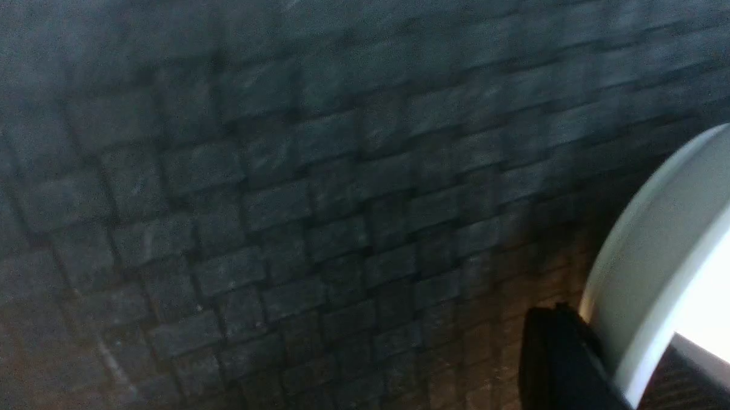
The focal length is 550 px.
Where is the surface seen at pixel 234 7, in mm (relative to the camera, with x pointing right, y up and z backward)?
(-18, 28, -79)

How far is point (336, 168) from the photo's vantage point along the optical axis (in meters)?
0.096

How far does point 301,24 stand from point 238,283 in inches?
1.84

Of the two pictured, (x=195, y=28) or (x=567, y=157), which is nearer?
(x=195, y=28)

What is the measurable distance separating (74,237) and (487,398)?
10.2 cm

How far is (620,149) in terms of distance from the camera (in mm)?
118

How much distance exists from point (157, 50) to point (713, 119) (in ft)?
0.386

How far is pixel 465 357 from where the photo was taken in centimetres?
12.9

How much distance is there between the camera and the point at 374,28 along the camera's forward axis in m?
0.087

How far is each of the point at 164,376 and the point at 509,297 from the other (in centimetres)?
7.5

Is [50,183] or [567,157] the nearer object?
[50,183]

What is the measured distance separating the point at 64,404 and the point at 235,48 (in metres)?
0.070

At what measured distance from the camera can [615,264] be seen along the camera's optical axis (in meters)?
0.104

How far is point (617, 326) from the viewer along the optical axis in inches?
3.77

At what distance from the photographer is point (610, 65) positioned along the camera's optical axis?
0.354 ft

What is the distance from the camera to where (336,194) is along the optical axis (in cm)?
9.8

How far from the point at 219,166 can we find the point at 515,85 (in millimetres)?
55

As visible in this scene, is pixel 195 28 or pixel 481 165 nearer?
pixel 195 28

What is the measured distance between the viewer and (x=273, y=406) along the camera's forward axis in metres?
0.115

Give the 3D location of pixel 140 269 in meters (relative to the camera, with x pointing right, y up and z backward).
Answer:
(-0.037, -0.011, -0.092)

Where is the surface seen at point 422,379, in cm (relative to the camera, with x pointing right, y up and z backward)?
(1.3, -4.1, -12.7)
